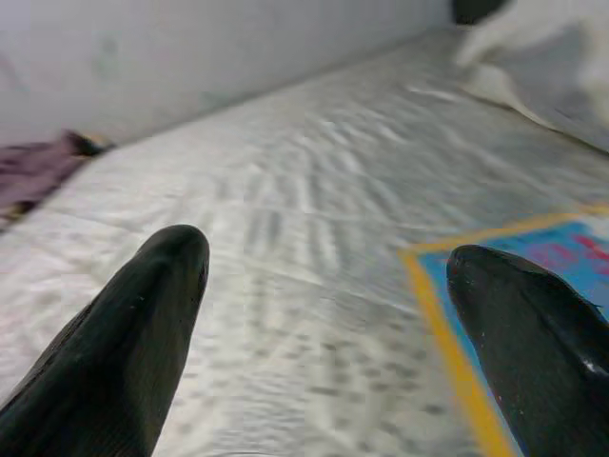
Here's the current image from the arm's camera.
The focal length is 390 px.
Camera distance of the surface at 279,204?
A) 50.8 cm B) 91.4 cm C) 296.7 cm D) 164.7 cm
A
Find the distance between the surface at 279,204 and the surface at 509,51.
A) 22.3 cm B) 33.5 cm C) 14.9 cm
B
Is it the surface at 324,318 or the surface at 520,358 that's farther from the camera?
A) the surface at 520,358 B) the surface at 324,318
B
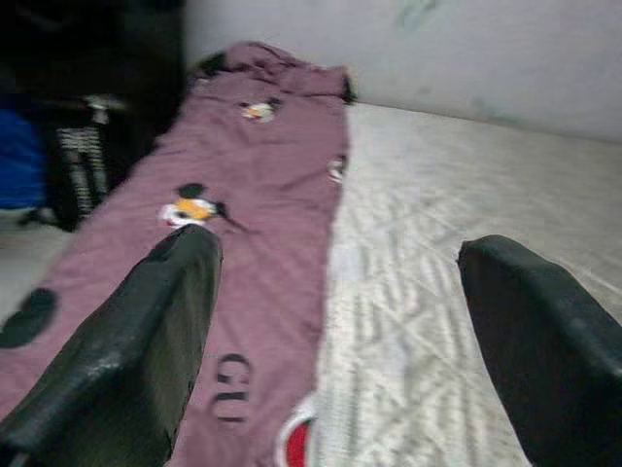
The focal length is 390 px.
Camera distance of the surface at 354,93?
A) 72.0 cm B) 40.4 cm C) 128.2 cm
C
Find the distance between the surface at 413,293 and the blanket at 261,196.
A) 18.1 cm B) 32.6 cm
B
Is it the surface at 440,367 or the surface at 455,233 that's farther from the camera?
A) the surface at 455,233 B) the surface at 440,367
A
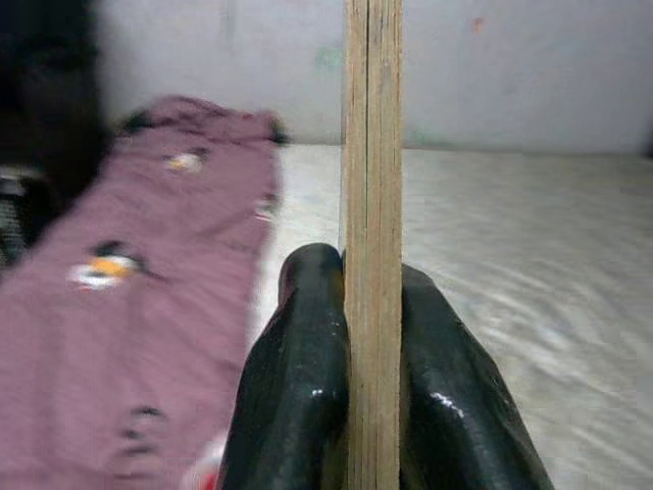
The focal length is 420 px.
Camera distance of the upright thin wooden board at 373,152?
A) 15.3 cm B) 1.6 cm C) 3.3 cm D) 7.1 cm
D
Find the distance between the surface at 356,350 and the upright thin wooden board at 373,152.
A) 5.9 cm B) 3.3 cm
B
Is it the surface at 356,350 or the surface at 636,350 that's farther from the camera?
A) the surface at 636,350 B) the surface at 356,350
A
